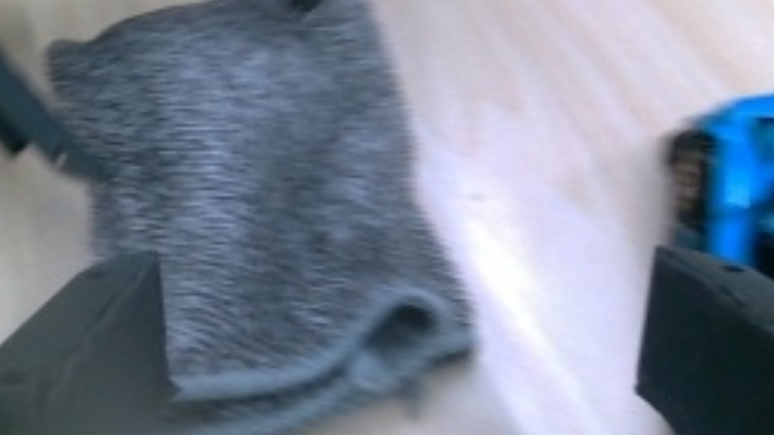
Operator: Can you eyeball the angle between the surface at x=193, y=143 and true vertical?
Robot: 55°.
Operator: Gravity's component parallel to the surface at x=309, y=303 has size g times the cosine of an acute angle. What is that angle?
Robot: 79°.
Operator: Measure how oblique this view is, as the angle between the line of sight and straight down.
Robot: 31°.
